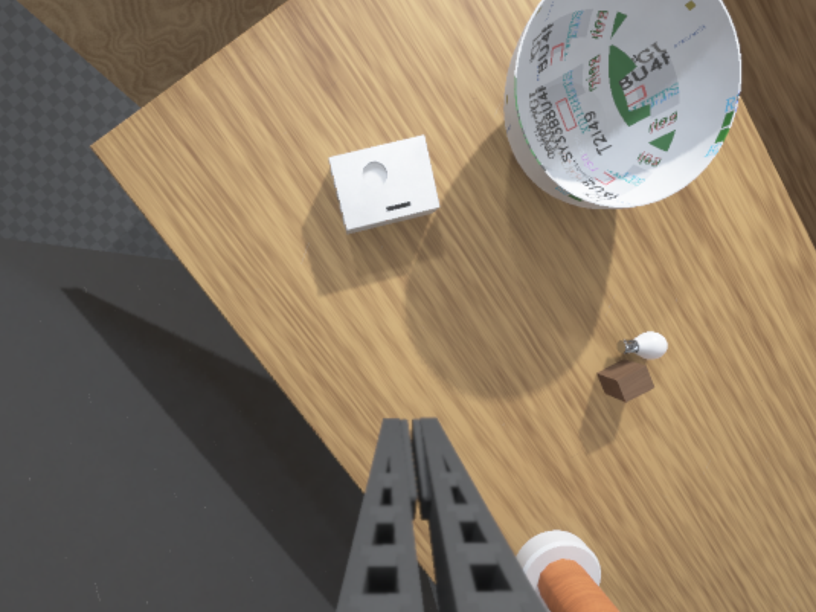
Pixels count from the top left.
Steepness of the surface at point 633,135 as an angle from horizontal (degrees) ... 45 deg
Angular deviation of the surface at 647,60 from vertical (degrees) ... 37 deg
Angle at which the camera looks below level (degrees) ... 80 deg
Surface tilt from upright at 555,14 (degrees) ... 25 deg
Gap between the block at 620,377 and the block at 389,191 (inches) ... 9 inches
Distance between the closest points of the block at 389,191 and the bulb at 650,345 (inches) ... 9 inches
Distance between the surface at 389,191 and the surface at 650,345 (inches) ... 12 inches
